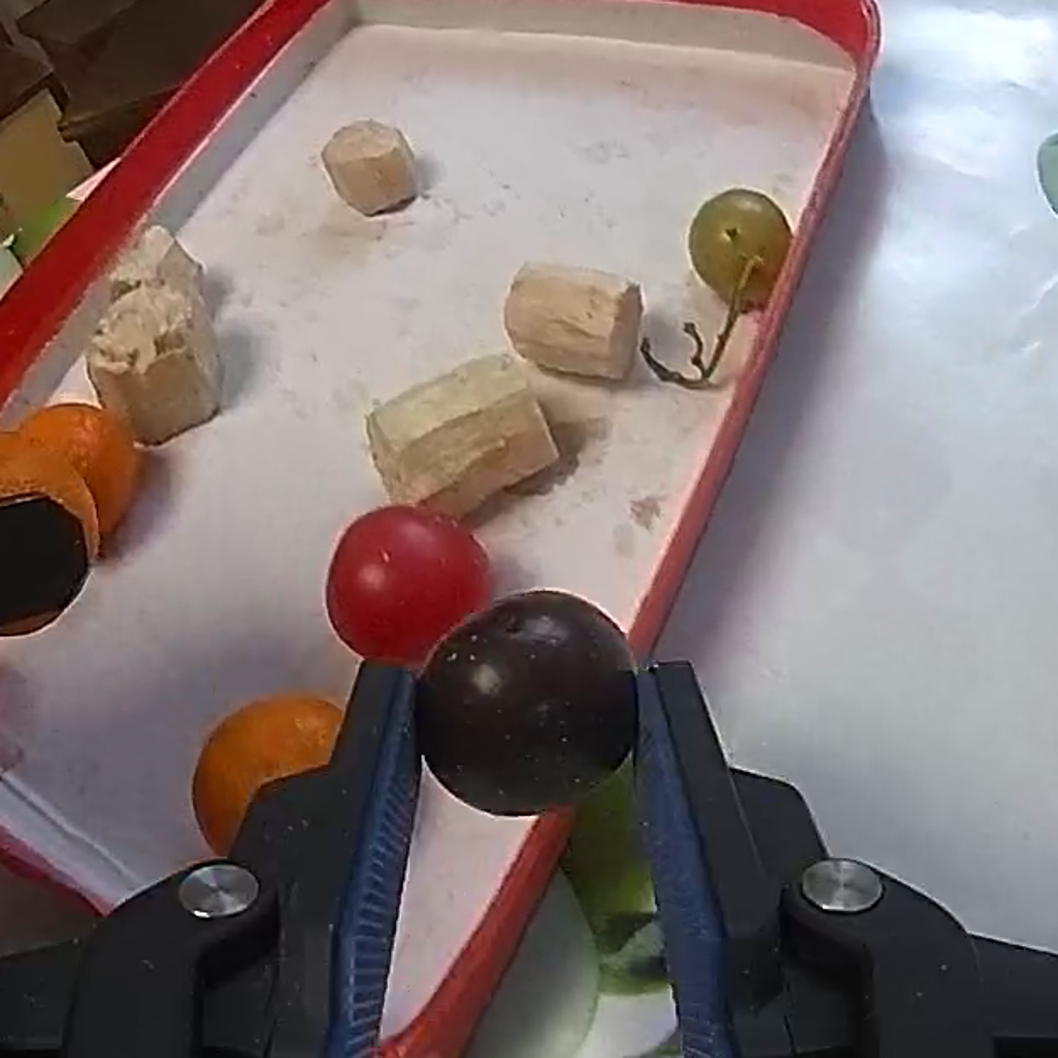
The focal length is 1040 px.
In a top-to-bottom list of what's in the photo, would the green grape seen at [740, 241] be placed ahead of the pale cylindrical sugarcane chunk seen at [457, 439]? yes
From the camera, which is not to the left of the other, the pale cylindrical sugarcane chunk or the green grape seen at [740, 241]? the green grape
Passing an item from the spot of the pale cylindrical sugarcane chunk to the spot of the green grape seen at [740, 241], which image direction does it move: left or right? right
Ranked by vertical place in the image, with rank 1 nearest the top edge, which of the green grape seen at [740, 241] or the pale cylindrical sugarcane chunk has the lower-numbered rank? the green grape
